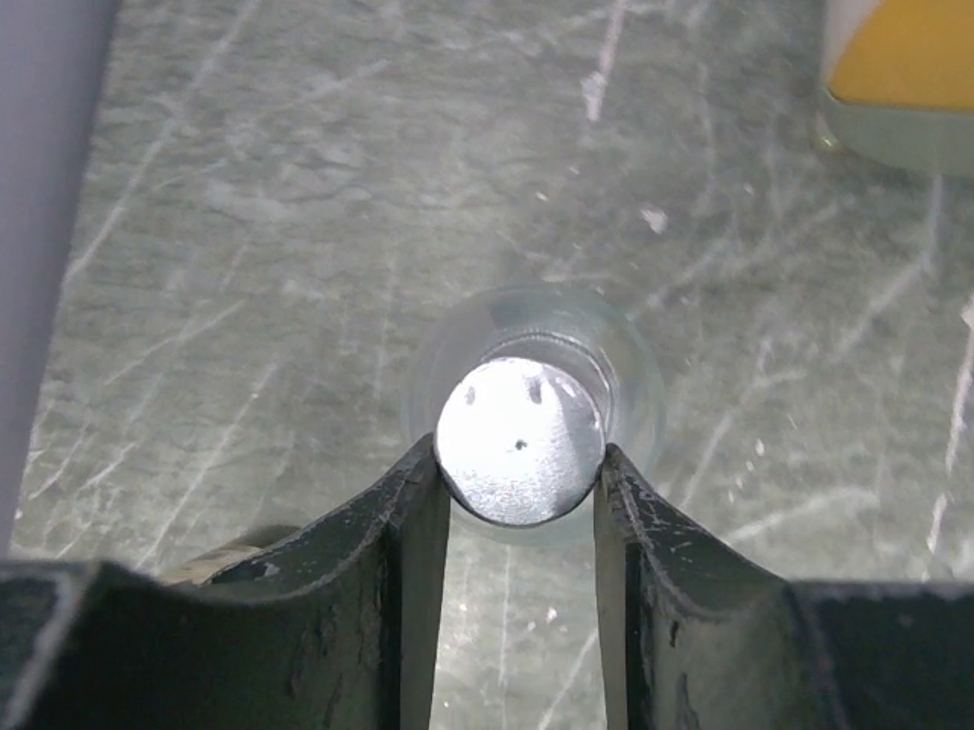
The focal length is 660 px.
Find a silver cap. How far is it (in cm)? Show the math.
Position in the image: (518, 426)
Opposite edges: (492, 523), (545, 364)
Size in the image = sqrt((545 - 492)**2 + (523 - 364)**2) = 168 px
True size ~ 3.2 cm
Distance from the camera = focal length * true size / size in the image = 660 * 3.2 / 168 = 12.6 cm
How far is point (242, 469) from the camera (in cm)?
36.6
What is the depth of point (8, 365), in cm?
37.0
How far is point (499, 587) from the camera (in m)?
0.359
